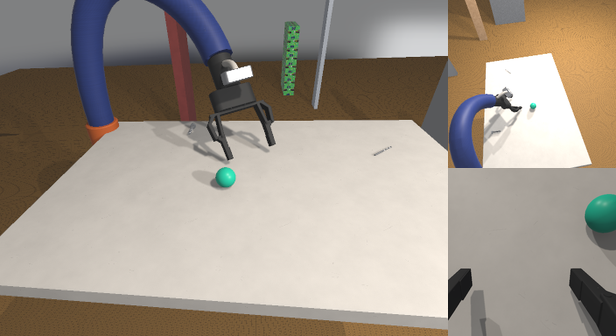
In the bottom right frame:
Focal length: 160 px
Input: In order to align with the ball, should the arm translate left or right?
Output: The ball? right.
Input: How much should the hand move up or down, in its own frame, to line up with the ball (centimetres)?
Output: Should be 5.9 cm up.
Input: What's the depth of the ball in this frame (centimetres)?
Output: I'd estimate 14.8 cm.
